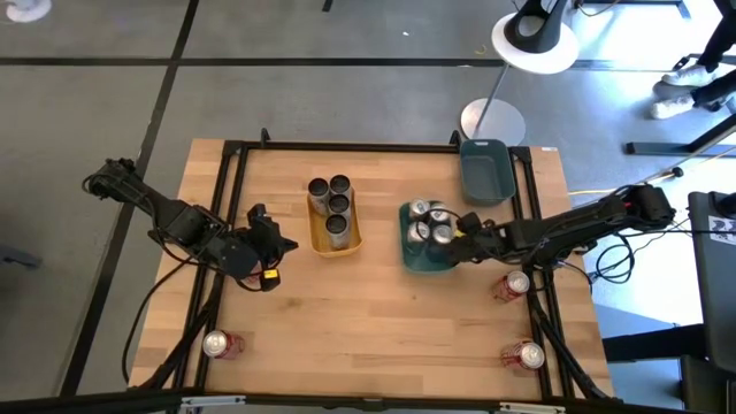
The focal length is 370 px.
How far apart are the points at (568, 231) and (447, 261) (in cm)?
28.5
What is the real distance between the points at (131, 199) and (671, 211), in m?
1.003
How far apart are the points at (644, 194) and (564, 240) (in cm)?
20.9
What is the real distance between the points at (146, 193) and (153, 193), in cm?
1.3
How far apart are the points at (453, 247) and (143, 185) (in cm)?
69.2
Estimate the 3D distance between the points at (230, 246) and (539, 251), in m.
0.731
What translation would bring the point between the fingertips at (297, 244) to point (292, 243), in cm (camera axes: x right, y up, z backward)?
-0.7, 0.4, 1.6
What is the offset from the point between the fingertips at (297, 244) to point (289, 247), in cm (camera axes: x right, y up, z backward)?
-1.2, -0.4, 3.1
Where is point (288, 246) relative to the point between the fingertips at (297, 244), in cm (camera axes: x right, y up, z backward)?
-1.4, -0.2, 3.2
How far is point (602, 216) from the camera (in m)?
0.708
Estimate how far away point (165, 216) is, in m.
0.642
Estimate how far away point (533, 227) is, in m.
0.782
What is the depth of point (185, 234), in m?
0.632
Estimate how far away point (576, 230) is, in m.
0.748
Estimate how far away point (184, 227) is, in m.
0.632
